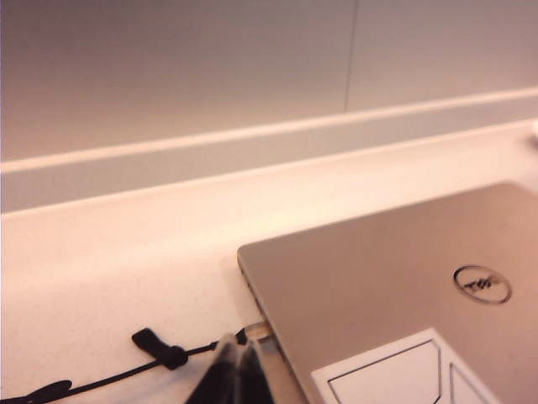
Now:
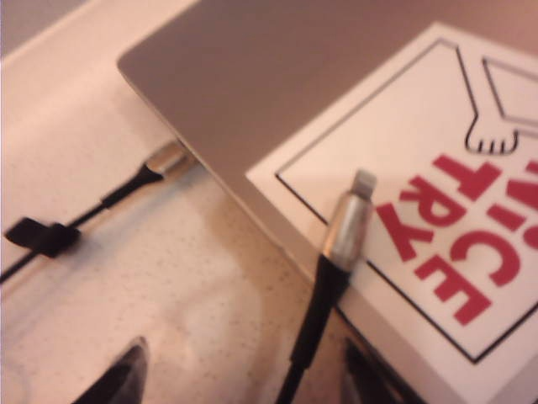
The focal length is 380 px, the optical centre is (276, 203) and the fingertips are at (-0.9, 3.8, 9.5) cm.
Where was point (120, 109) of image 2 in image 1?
[223, 274]
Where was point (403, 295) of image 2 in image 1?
out of view
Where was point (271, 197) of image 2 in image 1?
[323, 395]
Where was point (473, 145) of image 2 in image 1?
out of view
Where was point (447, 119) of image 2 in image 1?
[424, 391]
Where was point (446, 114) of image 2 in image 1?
[425, 387]
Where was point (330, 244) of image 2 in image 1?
out of view
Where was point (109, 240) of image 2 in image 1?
[201, 369]
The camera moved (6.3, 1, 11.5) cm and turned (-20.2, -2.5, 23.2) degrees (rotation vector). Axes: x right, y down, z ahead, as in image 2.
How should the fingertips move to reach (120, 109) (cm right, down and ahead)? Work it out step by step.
In image 1: (223, 274)
Lens distortion: small
With the camera's turn undone = (223, 274) rotated by (20.2, 2.5, -23.2) degrees = (245, 154)
Disparity in x = 245 - 120 = 125 px
Pixels from centre = 245 - 276 = -31 px
Depth = (focal length × move right - pixels from centre × move ahead) / disparity = (380 × 6.3 - (-31) × 11.5) / 125 = (2394 - (-356.5)) / 125 = 2750.5 / 125 = 22.0 cm
Right of the camera ≈ -8.9 cm
Down from the camera ≈ -5.3 cm
From the fingertips = (right, down, depth) - fingertips = (-8.9, -5.3, 22.0) - (-0.9, 3.8, 9.5) = (-8.0, -9.1, 12.5) cm
Between the fingers? no
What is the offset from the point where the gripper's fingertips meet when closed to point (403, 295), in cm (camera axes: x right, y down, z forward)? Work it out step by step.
In image 1: out of view, so can't triangulate
Depth ≈ 9.1 cm
Right of the camera = (x - centre x) × depth / focal length = (403 - 276) × 9.1 / 380 = 3.0 cm
Down from the camera = (y - centre y) × depth / focal length = (295 - 203) × 9.1 / 380 = 2.2 cm
From the fingertips = (right, down, depth) - fingertips = (3.0, 2.2, 9.1) - (-0.9, 3.8, 9.5) = (3.9, -1.6, -0.4) cm
Between the fingers? maybe
